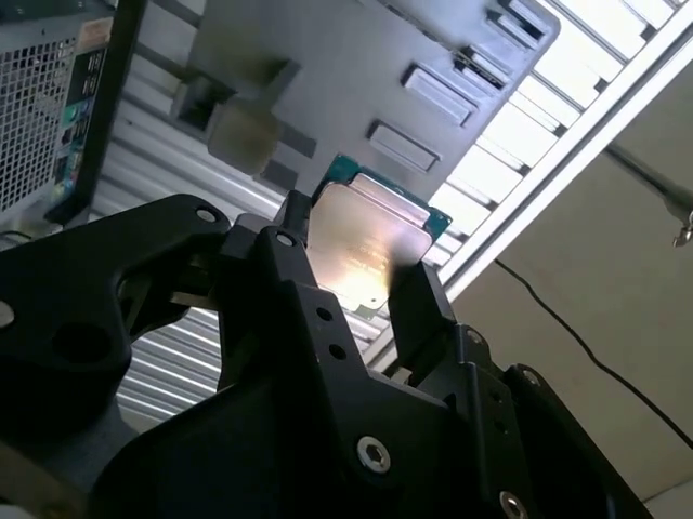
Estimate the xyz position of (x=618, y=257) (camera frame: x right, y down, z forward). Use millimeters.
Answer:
(875, -3, 1361)

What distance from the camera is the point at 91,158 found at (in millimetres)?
345

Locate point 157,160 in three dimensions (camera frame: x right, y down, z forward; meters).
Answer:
(-0.161, -0.084, 0.365)

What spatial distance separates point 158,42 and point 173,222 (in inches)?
11.05

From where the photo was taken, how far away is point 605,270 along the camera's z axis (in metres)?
1.391

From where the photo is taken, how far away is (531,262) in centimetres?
138.4

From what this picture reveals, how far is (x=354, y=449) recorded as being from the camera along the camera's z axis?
6.0 cm

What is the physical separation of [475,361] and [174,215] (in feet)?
0.267

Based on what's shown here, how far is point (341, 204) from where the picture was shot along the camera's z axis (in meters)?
0.137

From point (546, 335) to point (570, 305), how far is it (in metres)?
0.158

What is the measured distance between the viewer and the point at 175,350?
0.500 meters

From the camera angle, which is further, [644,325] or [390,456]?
[644,325]

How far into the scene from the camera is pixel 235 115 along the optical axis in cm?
19.6

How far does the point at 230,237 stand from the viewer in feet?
0.355

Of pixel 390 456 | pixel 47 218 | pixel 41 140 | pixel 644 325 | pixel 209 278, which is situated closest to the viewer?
pixel 390 456

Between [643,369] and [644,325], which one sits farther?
[643,369]

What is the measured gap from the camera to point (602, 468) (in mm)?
88

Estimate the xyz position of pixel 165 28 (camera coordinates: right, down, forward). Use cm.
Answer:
(-13.0, -16.7, 30.6)

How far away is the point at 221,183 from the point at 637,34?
33.6 cm

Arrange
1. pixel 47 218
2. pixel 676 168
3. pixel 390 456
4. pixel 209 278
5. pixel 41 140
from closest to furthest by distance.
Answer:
pixel 390 456 → pixel 209 278 → pixel 41 140 → pixel 47 218 → pixel 676 168

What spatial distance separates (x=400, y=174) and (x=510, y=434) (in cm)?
29.4

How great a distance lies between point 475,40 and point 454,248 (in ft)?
0.587

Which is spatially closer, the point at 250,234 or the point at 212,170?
the point at 250,234
